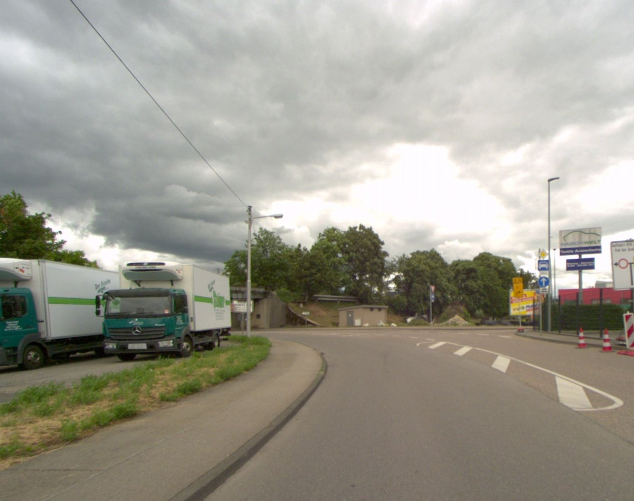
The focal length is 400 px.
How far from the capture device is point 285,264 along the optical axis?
2942 inches

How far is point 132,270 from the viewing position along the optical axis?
1626 centimetres

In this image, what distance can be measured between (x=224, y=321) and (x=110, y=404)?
1354 centimetres

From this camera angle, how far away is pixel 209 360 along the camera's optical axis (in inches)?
573

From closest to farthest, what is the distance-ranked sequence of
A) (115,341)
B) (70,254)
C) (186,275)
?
(115,341)
(186,275)
(70,254)

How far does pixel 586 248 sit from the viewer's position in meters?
36.3

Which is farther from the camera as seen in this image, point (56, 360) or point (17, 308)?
point (56, 360)

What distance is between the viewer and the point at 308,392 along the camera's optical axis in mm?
8540

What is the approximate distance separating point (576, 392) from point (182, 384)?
830cm

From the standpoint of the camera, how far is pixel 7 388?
11.0 metres

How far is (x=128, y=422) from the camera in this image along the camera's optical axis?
20.2 feet

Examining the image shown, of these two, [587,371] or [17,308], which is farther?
[17,308]

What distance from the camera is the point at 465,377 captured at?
9.63m

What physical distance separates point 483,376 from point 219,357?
9445mm

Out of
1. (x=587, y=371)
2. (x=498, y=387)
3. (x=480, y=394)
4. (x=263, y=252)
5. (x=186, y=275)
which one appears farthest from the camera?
(x=263, y=252)

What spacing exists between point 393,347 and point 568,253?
2810 cm

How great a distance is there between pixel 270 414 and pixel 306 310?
180ft

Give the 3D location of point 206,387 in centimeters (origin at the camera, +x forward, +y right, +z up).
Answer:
(884, -222, -290)

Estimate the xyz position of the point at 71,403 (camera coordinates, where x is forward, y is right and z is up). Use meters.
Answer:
(7.89, -4.17, -2.74)

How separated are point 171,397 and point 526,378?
25.8 feet

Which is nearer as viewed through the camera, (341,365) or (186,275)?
(341,365)

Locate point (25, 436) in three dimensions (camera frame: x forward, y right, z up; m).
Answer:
(5.83, -3.63, -2.43)

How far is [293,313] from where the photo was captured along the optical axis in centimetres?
6000
